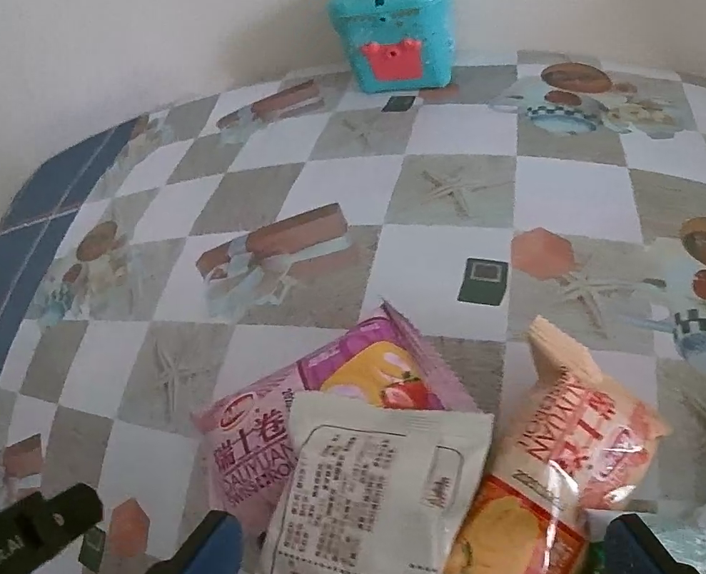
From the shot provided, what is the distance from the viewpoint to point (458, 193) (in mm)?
231

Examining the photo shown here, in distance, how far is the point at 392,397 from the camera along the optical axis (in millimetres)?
141

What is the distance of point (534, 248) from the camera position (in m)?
0.198

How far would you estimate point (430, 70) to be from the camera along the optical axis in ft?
0.955

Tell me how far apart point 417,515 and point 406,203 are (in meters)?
0.172

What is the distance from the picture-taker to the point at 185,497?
0.576 feet

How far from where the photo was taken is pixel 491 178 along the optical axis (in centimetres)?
23.3

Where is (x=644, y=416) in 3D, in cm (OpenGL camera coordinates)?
(9.8, -4.0, -11.9)

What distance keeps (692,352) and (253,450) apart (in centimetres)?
18.4

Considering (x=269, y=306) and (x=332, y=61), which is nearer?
(x=269, y=306)

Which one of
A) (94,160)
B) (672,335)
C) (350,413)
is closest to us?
(350,413)

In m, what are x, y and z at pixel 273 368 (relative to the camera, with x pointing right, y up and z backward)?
(-0.037, -0.037, -0.200)

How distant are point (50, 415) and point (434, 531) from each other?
0.265 meters

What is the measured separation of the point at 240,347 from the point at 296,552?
12.4 cm

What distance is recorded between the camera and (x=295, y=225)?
0.251m

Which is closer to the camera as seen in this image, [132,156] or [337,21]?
[337,21]

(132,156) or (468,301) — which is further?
(132,156)

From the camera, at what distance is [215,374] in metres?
0.209

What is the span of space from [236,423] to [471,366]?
9.6 centimetres

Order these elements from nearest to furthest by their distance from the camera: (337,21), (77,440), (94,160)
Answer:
(77,440) → (337,21) → (94,160)

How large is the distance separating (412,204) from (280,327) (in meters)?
0.095

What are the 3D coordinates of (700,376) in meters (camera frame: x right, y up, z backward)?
(0.145, -0.030, -0.140)

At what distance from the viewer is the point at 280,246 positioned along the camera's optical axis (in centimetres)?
24.5
